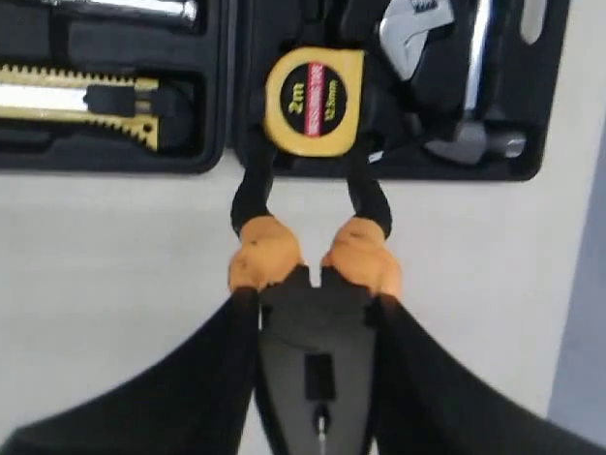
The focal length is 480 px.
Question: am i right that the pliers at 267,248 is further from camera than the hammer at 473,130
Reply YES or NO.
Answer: NO.

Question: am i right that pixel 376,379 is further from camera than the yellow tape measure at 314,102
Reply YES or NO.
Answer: NO.

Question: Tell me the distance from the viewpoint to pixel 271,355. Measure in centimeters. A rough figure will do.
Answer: 8 cm.

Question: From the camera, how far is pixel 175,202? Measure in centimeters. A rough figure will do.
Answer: 28 cm.

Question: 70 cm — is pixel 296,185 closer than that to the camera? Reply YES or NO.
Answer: YES.

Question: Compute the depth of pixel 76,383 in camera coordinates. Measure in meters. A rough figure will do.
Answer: 0.29 m.

